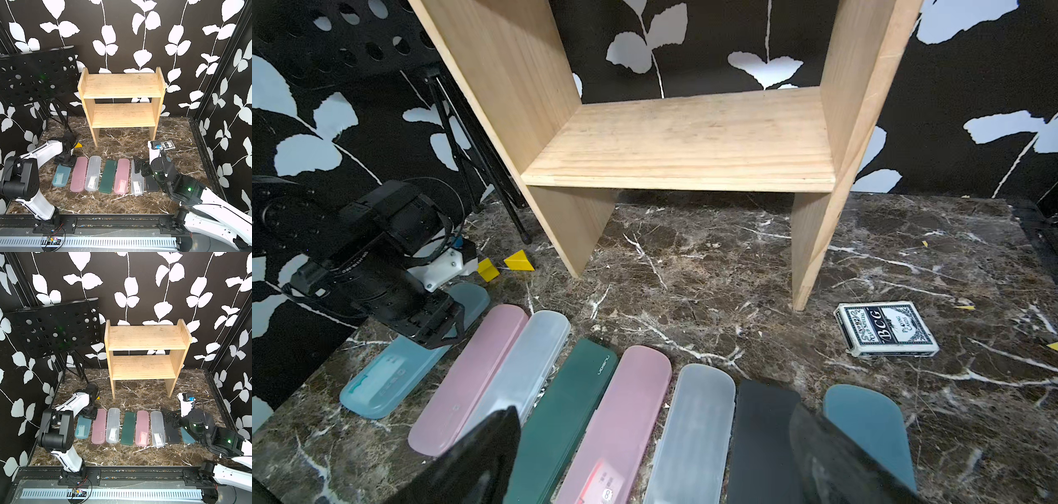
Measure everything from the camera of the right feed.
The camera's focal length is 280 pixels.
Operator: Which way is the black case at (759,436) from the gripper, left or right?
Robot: Right
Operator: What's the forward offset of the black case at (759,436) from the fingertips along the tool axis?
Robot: ~13.6 cm
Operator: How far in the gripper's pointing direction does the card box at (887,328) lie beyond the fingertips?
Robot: ~22.8 cm
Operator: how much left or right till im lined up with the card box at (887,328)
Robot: Right: 30.1 cm
